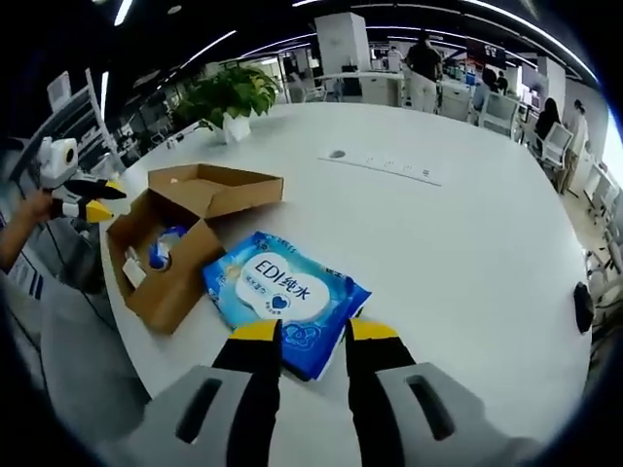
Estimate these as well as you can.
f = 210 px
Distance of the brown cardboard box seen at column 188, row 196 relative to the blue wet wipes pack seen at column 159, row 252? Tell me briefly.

~117 millimeters

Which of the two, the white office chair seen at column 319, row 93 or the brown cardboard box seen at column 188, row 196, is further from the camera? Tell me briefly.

The white office chair is farther.

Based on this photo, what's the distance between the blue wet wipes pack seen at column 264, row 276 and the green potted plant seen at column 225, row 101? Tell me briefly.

Around 619 millimeters.

